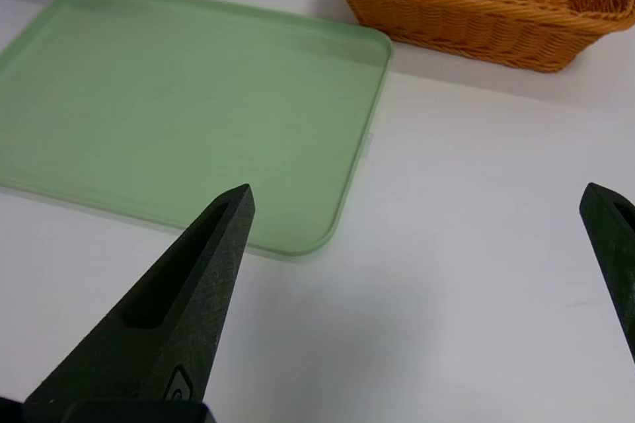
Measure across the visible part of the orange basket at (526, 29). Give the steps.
Real size ≈ 25.7 cm
Edge pixels: (360, 23), (634, 23)
Apparent size = 634 − 360 = 274 px
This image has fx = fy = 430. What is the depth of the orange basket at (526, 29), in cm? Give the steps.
Distance = focal length × real size / apparent size = 430 × 25.7 / 274 = 40.3 cm
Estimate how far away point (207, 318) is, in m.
0.087
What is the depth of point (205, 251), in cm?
9.1
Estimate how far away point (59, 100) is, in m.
0.410
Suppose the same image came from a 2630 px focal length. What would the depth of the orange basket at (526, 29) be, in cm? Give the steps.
Distance = focal length × real size / apparent size = 2630 × 25.7 / 274 = 246.7 cm
